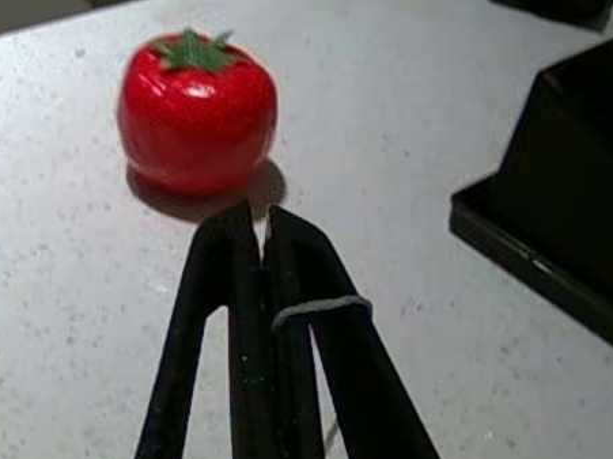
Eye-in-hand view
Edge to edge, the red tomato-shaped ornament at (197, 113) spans 72 mm.
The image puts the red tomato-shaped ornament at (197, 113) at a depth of 393 mm.
